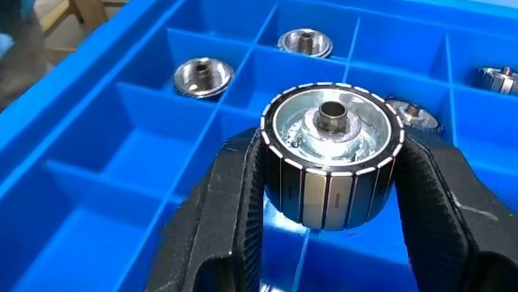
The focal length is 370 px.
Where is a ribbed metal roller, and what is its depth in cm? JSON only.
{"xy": [332, 136], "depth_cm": 8.6}
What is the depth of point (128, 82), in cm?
19.3
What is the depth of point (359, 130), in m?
0.089
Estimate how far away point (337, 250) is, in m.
0.131
